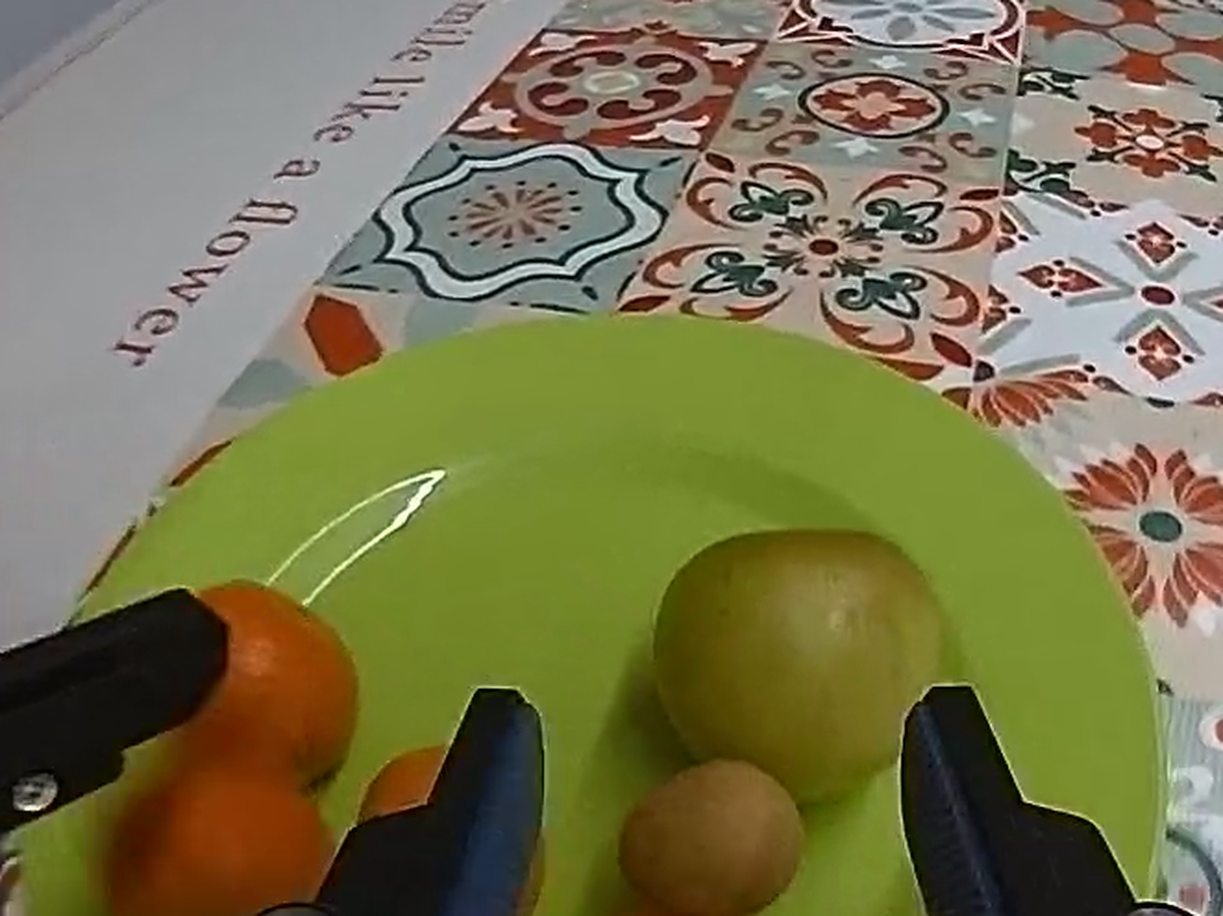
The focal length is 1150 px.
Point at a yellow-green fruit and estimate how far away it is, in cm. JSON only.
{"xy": [792, 646], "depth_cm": 17.8}
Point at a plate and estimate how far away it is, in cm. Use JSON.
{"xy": [483, 506], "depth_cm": 25.7}
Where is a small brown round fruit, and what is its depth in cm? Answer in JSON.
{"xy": [709, 848], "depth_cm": 17.0}
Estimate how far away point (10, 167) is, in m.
0.430
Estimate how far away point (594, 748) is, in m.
0.213
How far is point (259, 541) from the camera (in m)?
0.241
